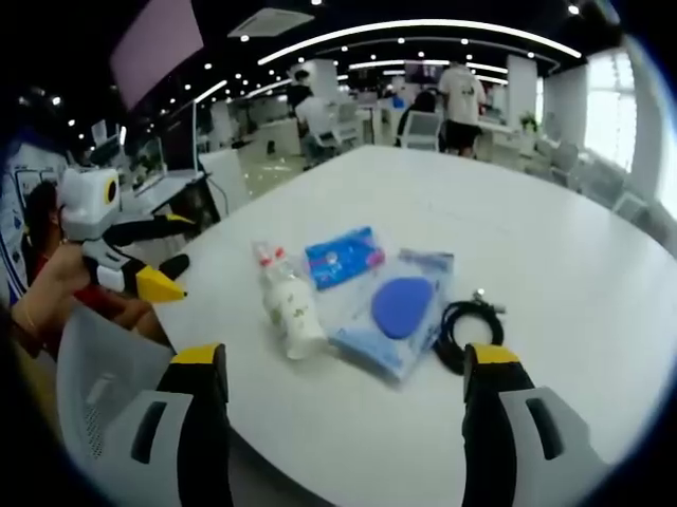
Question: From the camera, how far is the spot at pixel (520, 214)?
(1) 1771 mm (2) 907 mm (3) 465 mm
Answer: 3

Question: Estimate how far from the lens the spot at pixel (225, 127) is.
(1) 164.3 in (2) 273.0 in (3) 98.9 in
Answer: 1

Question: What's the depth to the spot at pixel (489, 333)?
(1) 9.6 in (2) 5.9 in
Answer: 1

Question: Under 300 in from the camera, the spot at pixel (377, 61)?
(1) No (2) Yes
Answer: 2

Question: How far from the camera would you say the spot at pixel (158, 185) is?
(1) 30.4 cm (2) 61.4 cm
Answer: 2

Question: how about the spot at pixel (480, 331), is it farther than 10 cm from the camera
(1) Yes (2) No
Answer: 1

